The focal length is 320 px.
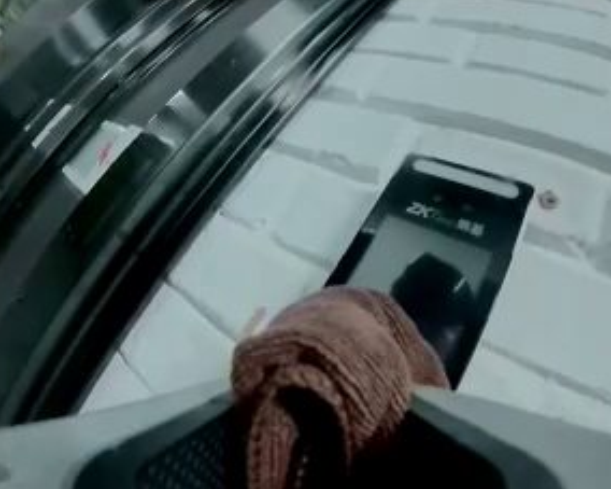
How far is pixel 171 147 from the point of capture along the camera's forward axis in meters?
0.225

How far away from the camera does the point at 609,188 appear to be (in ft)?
0.464

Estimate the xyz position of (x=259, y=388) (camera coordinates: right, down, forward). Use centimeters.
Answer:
(-1.2, 3.7, 8.0)

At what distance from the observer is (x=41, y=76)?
1.346 m

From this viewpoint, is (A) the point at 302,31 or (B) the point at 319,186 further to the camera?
(A) the point at 302,31

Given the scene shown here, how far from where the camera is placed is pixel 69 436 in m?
0.055

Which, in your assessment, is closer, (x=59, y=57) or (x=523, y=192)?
(x=523, y=192)

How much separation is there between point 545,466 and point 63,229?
30.8 centimetres

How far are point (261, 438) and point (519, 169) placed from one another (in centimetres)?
19.1

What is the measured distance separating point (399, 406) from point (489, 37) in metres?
0.299

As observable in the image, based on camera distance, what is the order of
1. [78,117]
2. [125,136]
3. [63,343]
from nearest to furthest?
[63,343], [125,136], [78,117]

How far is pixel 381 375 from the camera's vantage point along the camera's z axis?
0.269 ft

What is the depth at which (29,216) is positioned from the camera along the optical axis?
774 millimetres

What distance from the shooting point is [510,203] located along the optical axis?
0.449 ft

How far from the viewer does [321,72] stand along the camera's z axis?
0.259m

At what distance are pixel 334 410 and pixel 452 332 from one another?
2.80 inches

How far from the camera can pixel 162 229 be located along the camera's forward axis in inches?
8.49

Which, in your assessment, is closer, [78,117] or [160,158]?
[160,158]

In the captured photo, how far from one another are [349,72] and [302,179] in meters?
0.120

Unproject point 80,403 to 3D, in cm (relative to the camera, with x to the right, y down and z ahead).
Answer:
(-15.9, 11.4, 19.7)

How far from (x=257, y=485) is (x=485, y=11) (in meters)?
0.384

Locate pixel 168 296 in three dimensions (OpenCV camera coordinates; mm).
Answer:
(-94, 36, 216)

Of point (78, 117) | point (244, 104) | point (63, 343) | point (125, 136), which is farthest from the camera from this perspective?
point (78, 117)
